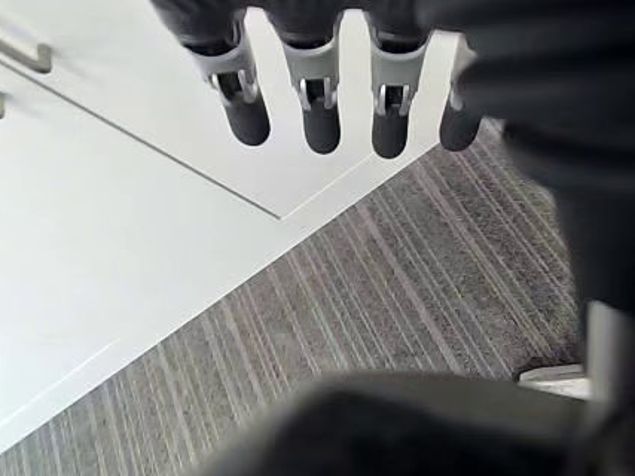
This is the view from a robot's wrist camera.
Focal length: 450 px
| camera distance difference point x=427, y=305 vs point x=585, y=229 | 24in |
| camera range to point x=423, y=451 | 3in |
| point x=393, y=130 camera range | 7in |
| closer: point x=266, y=148 or point x=513, y=387 | point x=513, y=387 |
| depth reading for point x=150, y=342 | 36in |
| distance point x=393, y=130 to point x=423, y=451 | 5in |
